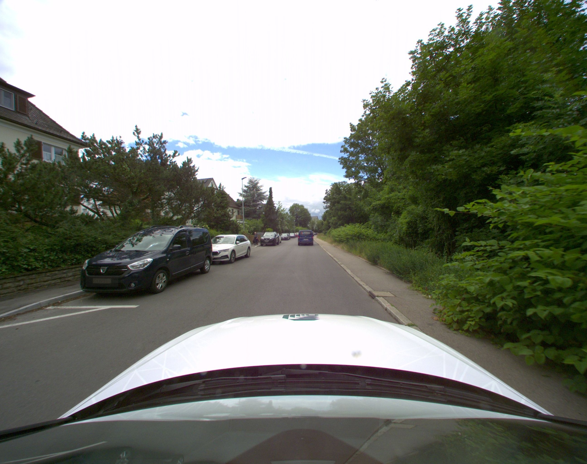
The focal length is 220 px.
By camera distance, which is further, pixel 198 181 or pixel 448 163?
pixel 198 181

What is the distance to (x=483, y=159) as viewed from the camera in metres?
6.22

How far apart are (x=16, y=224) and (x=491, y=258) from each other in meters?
10.5

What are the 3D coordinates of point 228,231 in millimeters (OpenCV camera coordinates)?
(-8831, 109, 28217)

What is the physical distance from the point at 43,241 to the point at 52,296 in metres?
2.35

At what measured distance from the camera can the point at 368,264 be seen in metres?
9.65

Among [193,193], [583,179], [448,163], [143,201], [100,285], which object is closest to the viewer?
[583,179]

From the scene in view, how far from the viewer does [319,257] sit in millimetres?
13468

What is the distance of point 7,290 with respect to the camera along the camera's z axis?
17.1 ft

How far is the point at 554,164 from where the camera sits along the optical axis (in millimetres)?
2374

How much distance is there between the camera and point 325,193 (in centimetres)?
6255

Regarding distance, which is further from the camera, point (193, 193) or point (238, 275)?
point (193, 193)

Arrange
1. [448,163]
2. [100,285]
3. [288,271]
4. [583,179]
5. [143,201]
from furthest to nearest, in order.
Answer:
1. [143,201]
2. [288,271]
3. [448,163]
4. [100,285]
5. [583,179]

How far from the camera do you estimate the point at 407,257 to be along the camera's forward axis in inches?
252

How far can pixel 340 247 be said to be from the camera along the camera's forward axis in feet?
63.9

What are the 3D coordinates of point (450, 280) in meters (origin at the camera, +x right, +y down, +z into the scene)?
(2.36, 0.76, 3.40)

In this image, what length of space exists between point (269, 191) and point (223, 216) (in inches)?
1754

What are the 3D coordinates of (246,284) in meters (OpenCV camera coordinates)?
(-1.56, 1.62, 6.77)

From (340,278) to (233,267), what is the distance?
5100mm

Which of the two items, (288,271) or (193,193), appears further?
(193,193)

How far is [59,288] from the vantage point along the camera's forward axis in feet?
19.3

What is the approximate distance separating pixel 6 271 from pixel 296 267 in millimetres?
8382

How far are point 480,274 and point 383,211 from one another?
1509 cm
